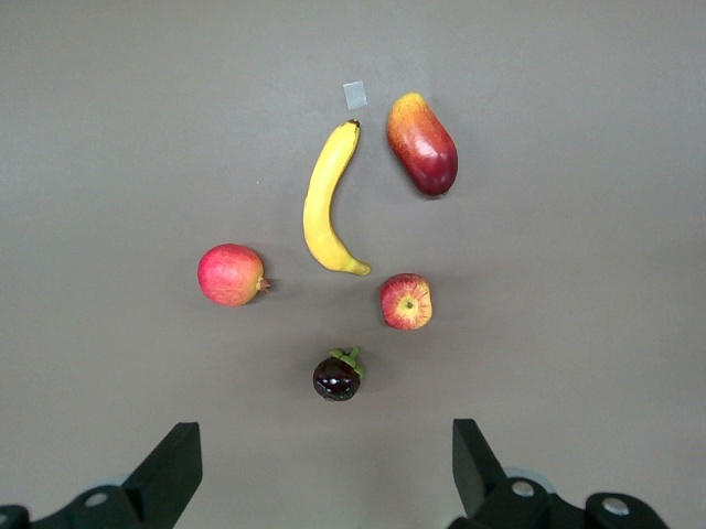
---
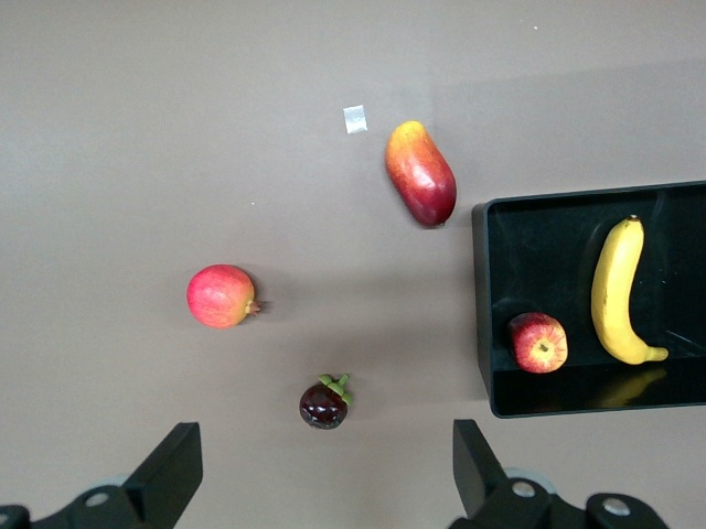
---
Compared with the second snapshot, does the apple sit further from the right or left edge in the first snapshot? right
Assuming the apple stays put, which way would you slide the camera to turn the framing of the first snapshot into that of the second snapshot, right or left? left
